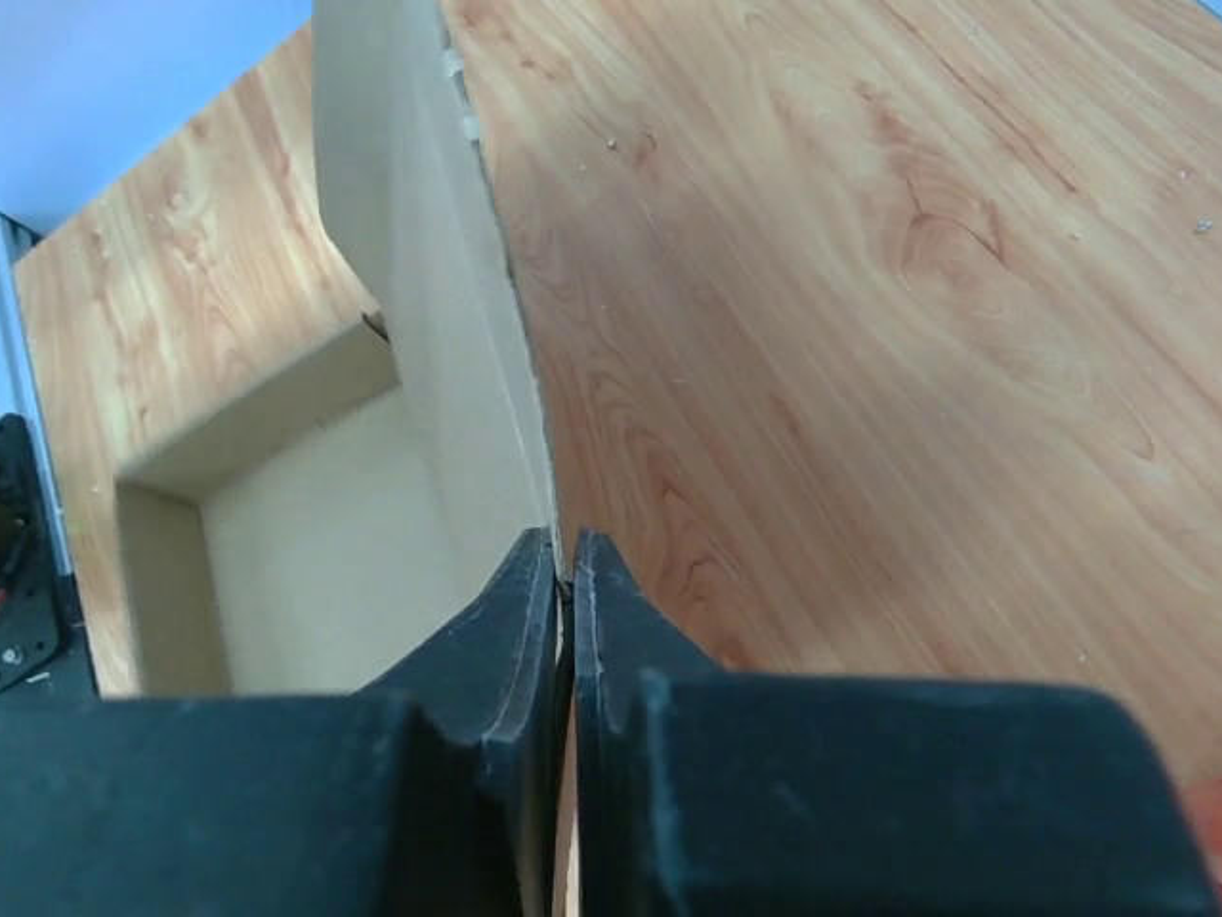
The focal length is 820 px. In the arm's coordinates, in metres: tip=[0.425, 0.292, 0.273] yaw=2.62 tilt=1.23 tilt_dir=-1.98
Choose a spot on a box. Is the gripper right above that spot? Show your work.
Box: pixel (325, 514)
Spot straight below the gripper: (733, 663)
Gap right in the picture ≈ -0.232 m
Gap up in the picture ≈ 0.093 m
Picture right, in the arm's axes = (cos(yaw), sin(yaw)) = (cos(2.62), sin(2.62)) = (-0.867, 0.498)
Picture up, in the arm's axes = (-sin(yaw), cos(yaw)) = (-0.498, -0.867)
Move = gap right · picture right + gap up · picture up = -0.232 · (-0.867, 0.498) + 0.093 · (-0.498, -0.867) = (0.155, -0.196) m
Target = tip + move = (0.425, 0.292) + (0.155, -0.196) = (0.580, 0.096) m
Distance to move = √(0.155² + (-0.196)²) = 0.250 m
Lined up (within 0.02 m)? 0.250 ≥ 0.02, so no
